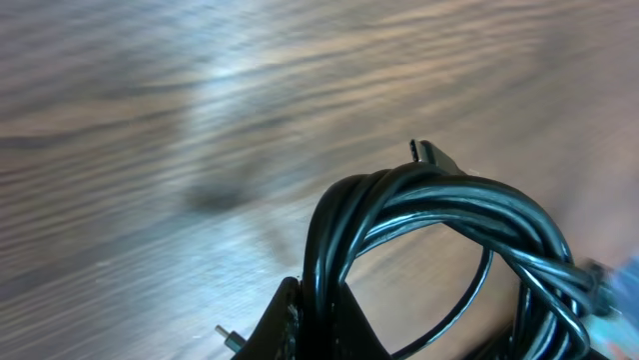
**Is the spot at (415, 330) at a shallower depth than the spot at (233, 275)? Return JSON.**
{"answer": false}

**please estimate depth for the spot at (485, 68)
Report lengths in centimeters. Return JSON.**
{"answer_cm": 25.8}

**Is the spot at (437, 123) in front of the spot at (351, 43), as seen from the camera? Return JSON.**
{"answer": false}

